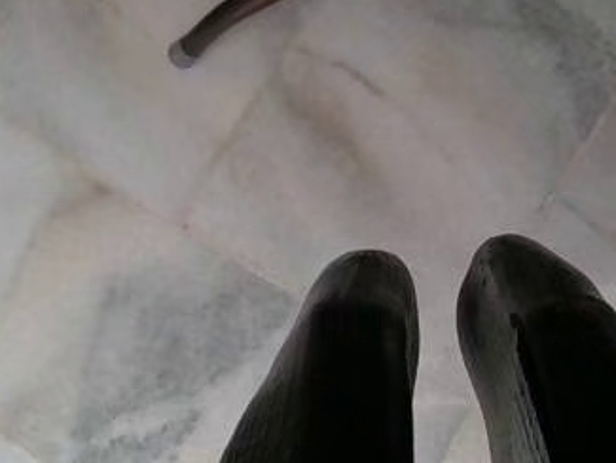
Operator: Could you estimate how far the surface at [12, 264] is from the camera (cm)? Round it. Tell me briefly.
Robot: The depth is 78 cm.
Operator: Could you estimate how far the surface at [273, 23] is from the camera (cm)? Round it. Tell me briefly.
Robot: The depth is 74 cm.
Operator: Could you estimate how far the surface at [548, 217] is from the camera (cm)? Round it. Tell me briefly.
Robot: The depth is 66 cm.
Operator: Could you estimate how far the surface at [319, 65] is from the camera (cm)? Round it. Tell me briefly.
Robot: The depth is 73 cm.
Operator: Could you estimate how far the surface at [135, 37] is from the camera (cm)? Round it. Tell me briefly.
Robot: The depth is 78 cm.
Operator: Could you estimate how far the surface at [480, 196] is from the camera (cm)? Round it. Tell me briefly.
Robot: The depth is 68 cm.
